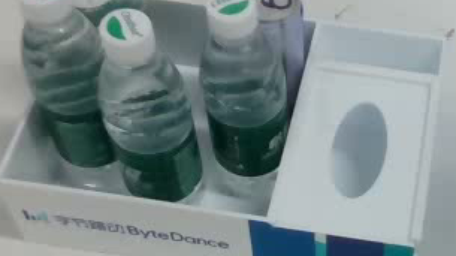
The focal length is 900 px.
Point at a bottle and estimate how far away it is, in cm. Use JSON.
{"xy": [147, 111], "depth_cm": 59.6}
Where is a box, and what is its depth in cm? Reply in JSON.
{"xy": [340, 226], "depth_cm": 62.5}
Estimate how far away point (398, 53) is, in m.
0.734
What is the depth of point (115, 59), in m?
0.565
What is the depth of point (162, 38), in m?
0.765
